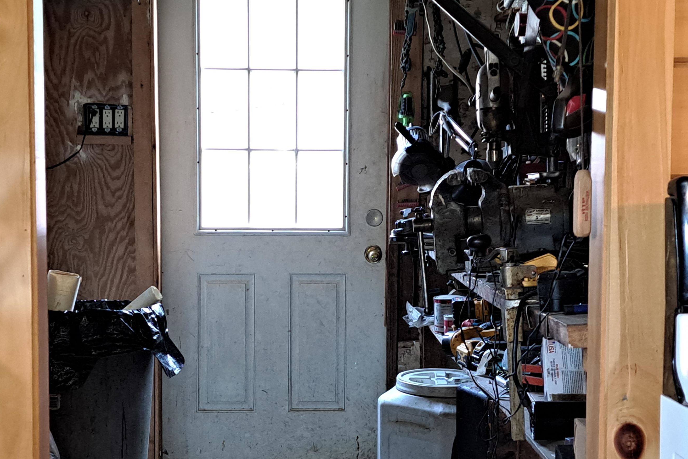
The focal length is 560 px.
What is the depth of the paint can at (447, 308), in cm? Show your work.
Endpoints: (459, 295), (435, 331)
Real size ≈ 15.0 cm
Apparent size = sqrt((459 - 435)^2 + (331 - 295)^2) = 43 px
Depth = focal length * real size / apparent size = 560 * 15.0 / 43 = 195.3 cm
